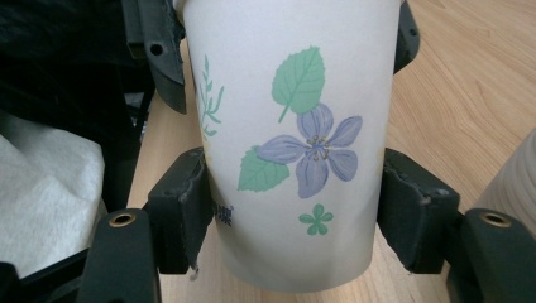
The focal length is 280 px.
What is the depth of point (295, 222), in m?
0.076
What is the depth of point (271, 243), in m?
0.079
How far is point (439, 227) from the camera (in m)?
0.068
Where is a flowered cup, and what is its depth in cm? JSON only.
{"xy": [292, 57], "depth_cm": 6.2}
